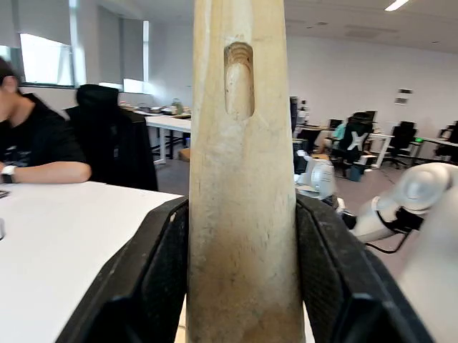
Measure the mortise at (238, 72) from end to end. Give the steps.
Real size ≈ 3.0 cm
Edge pixels: (237, 42), (240, 118)
Size in the image = √((240 − 237)² + (118 − 42)²) = 76 px
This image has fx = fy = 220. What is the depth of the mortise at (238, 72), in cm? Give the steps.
Distance = focal length × real size / size in the image = 220 × 3.0 / 76 = 8.7 cm
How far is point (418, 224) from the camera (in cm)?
38.5
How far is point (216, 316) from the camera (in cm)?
7.2
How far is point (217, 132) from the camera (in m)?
0.08
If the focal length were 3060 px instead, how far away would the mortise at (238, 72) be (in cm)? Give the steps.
Distance = focal length × real size / size in the image = 3060 × 3.0 / 76 = 120.8 cm
